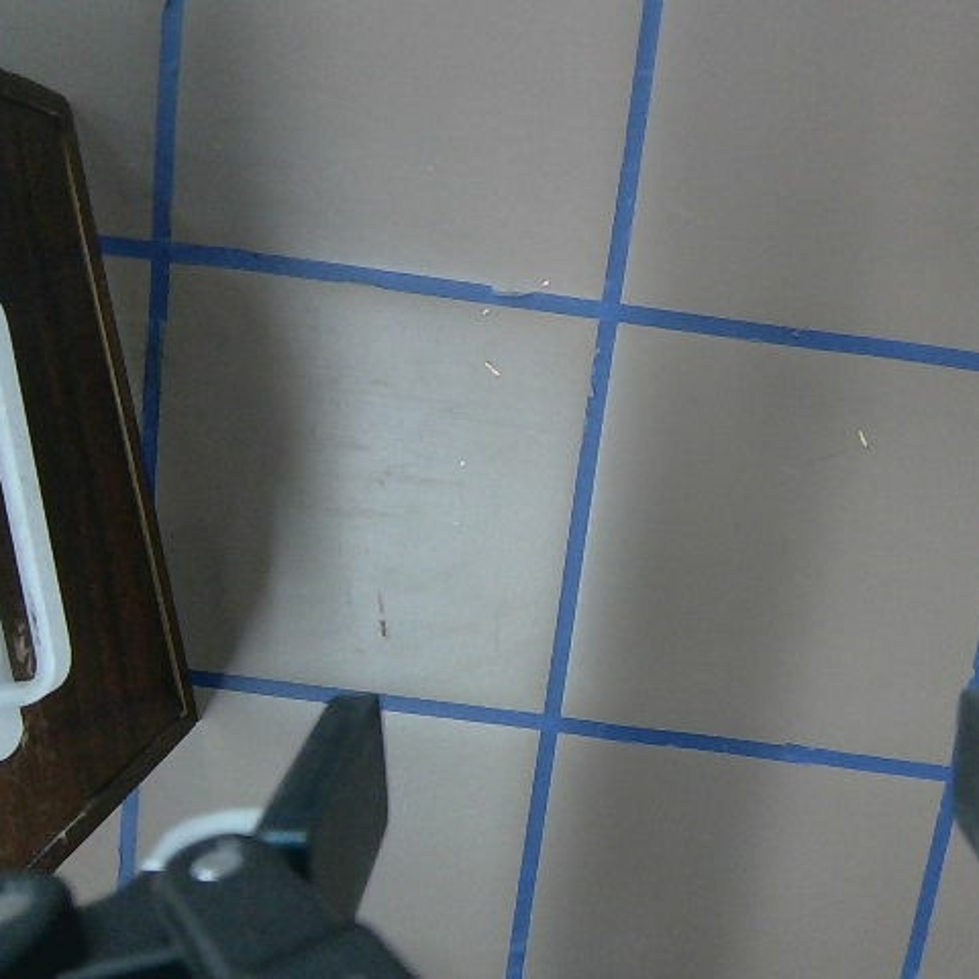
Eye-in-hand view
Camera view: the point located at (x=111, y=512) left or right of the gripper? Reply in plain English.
I'm going with left.
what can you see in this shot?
gray surface, blue tape grid, dark wooden object with a white rim-like piece, black gripper, a bit of something white behind the gripper
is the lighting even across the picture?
no, there are soft shadows and a brighter patch near the middle left.
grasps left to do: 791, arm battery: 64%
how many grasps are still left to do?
791 grasps
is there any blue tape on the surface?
yes, strips of blue tape run across it.
